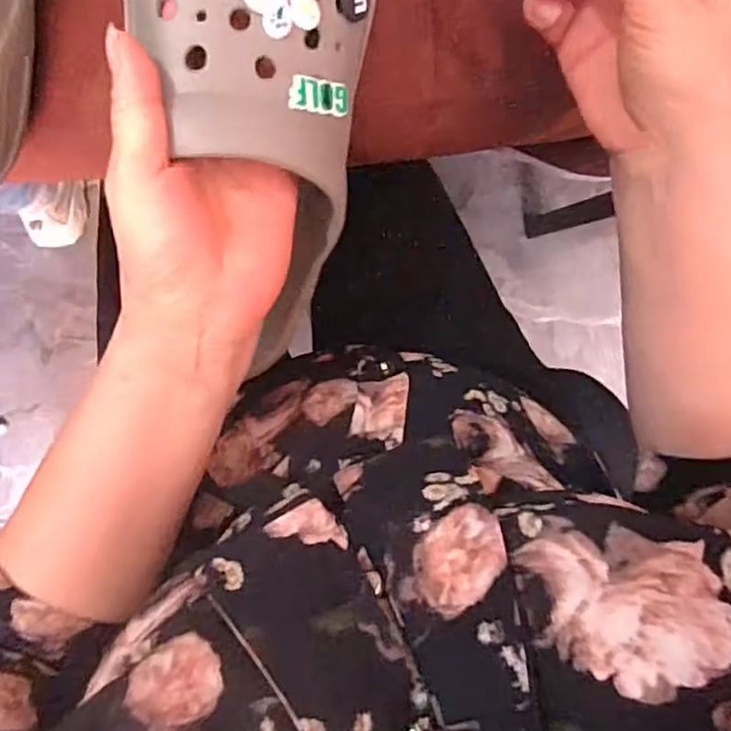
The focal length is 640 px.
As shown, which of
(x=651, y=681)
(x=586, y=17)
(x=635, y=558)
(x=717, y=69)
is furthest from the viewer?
(x=586, y=17)

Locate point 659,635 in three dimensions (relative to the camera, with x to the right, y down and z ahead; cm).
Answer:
(8.4, 7.6, 20.4)

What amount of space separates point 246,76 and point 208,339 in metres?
0.104

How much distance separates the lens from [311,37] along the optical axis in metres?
0.242

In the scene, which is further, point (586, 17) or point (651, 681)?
point (586, 17)

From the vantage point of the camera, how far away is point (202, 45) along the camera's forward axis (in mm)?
227

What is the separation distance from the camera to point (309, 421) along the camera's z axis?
1.181 feet

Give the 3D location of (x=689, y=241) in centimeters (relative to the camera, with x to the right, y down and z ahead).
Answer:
(14.5, -5.8, 29.4)

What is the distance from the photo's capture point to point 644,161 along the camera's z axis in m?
0.282

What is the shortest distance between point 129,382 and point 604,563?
0.182m

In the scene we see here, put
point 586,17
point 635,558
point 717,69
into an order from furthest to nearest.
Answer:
point 586,17 > point 717,69 > point 635,558

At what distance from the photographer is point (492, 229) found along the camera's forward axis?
3.162ft

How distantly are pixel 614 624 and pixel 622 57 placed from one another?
21.1cm

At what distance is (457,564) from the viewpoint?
224 mm

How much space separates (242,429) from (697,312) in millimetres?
238

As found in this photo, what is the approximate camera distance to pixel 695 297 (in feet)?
1.004

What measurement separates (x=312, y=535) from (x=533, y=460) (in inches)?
6.77

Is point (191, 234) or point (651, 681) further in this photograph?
point (191, 234)

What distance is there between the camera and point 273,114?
24.2cm

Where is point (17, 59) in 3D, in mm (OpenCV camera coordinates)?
(-159, -140, 266)

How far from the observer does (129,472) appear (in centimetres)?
26.7

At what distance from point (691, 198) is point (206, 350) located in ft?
0.713

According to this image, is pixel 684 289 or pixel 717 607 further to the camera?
pixel 684 289
